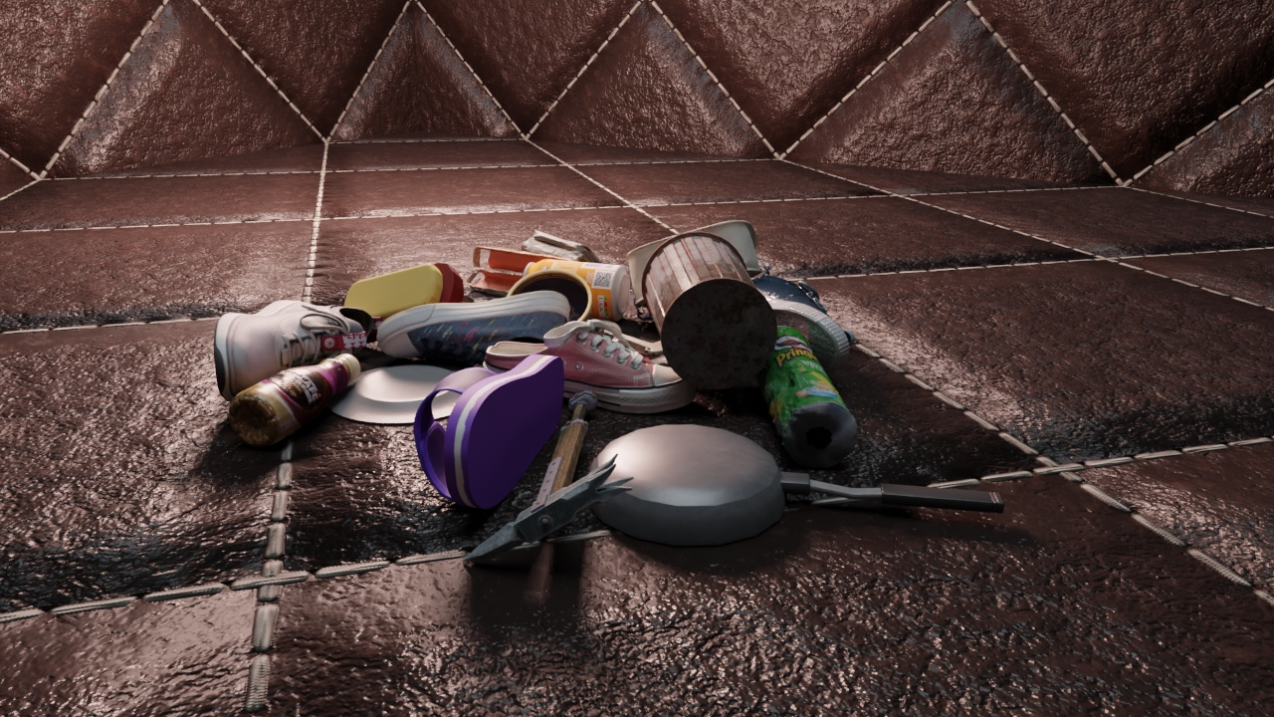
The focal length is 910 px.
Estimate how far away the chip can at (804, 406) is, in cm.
94.9
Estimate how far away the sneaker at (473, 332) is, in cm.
109.7
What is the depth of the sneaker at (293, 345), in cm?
102.8
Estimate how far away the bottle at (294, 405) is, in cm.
94.9
